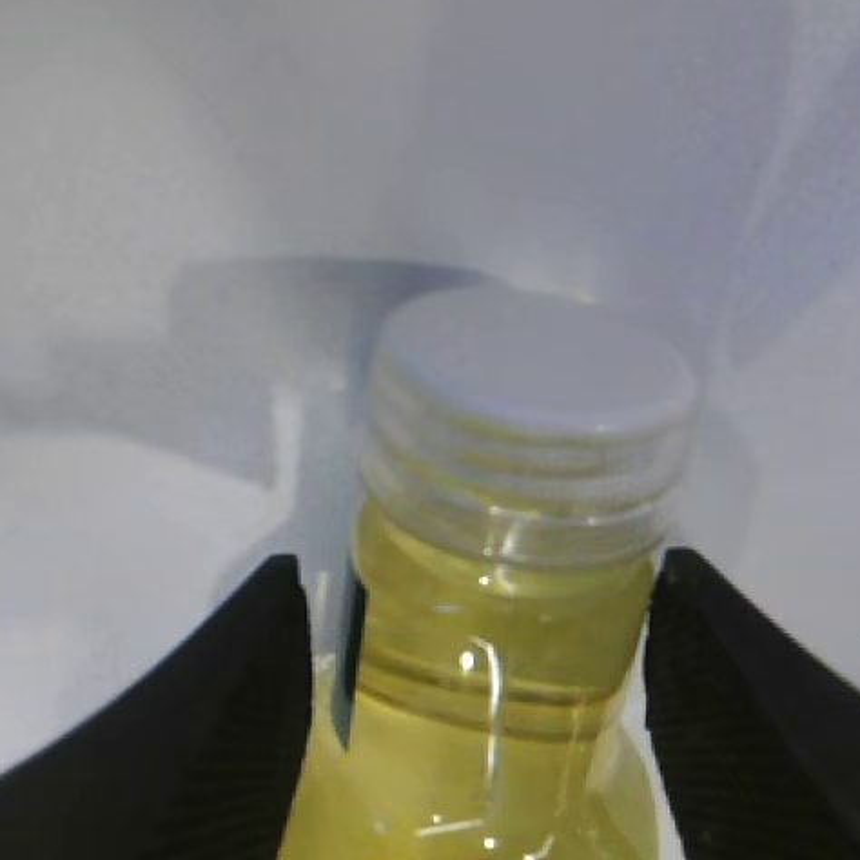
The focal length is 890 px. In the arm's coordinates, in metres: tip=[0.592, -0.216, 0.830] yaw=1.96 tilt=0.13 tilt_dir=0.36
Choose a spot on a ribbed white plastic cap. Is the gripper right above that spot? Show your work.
Ribbed white plastic cap: pixel (528, 416)
Where the gripper would land: (473, 577)
Error right in the image ≈ 0.010 m
Error up in the image ≈ 0.008 m
Image right, in the arm's axes = (cos(yaw), sin(yaw)) = (cos(1.96), sin(1.96)) = (-0.379, 0.925)
Image up, in the arm's axes = (-sin(yaw), cos(yaw)) = (-0.925, -0.379)
Move = error right × image right + error up × image up = 0.010 × (-0.379, 0.925) + 0.008 × (-0.925, -0.379) = (-0.011, 0.006) m
Target = tip + move = (0.592, -0.216) + (-0.011, 0.006) = (0.581, -0.210) m
Distance to move = √((-0.011)² + 0.006²) = 0.013 m
Lined up (within 0.02 m)? 0.013 < 0.02, so yes
